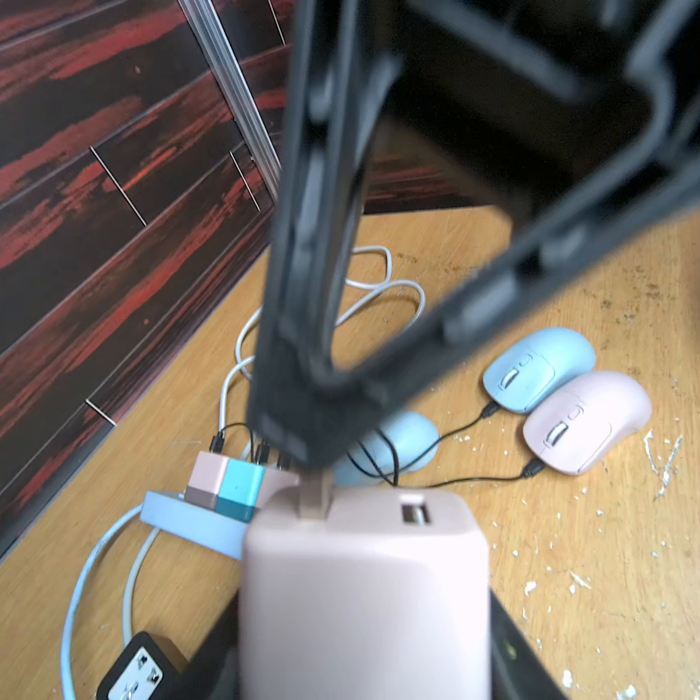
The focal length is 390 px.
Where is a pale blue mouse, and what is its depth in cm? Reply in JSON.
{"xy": [549, 358], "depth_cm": 34.8}
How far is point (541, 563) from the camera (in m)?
0.28
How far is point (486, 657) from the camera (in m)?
0.06
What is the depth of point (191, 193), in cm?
65.2
